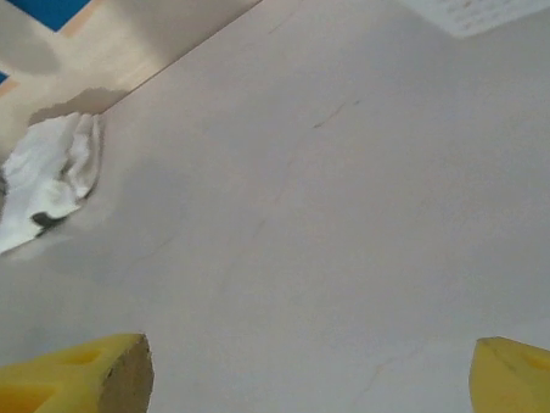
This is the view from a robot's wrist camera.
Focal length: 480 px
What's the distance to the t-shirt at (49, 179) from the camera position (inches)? Maybe 25.8 inches.
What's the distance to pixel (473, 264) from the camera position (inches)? Maybe 10.9 inches.
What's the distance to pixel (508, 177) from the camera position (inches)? Maybe 11.2 inches.
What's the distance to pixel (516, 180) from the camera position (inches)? Maybe 11.0 inches.
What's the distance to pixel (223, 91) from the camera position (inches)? Maybe 21.3 inches.
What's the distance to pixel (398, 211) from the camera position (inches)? Maybe 12.9 inches.
